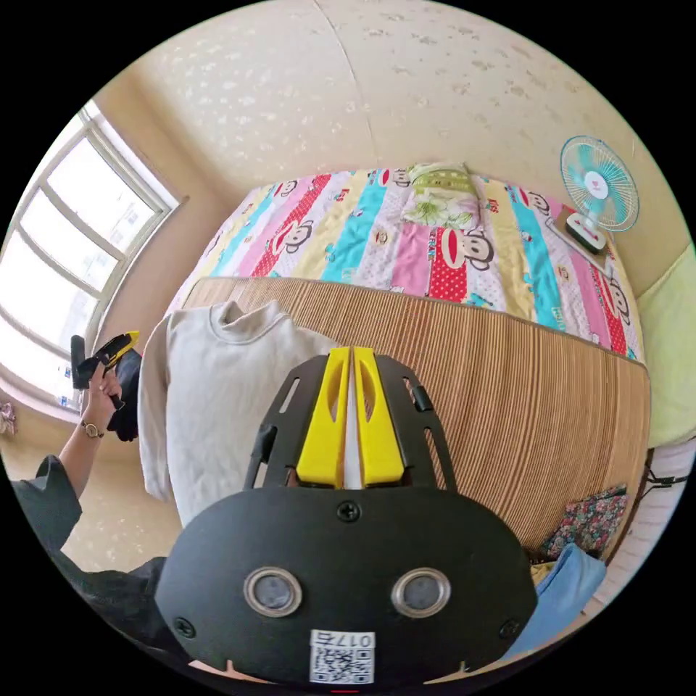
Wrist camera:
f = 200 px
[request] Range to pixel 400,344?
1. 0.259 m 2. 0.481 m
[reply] 2
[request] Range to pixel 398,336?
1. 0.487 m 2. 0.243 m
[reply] 1
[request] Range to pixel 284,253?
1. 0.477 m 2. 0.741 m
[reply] 2
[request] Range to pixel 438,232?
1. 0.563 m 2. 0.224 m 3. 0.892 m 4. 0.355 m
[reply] 1
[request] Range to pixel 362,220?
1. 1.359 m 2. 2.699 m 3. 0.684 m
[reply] 3
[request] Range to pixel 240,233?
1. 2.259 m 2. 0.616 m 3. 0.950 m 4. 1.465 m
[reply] 3
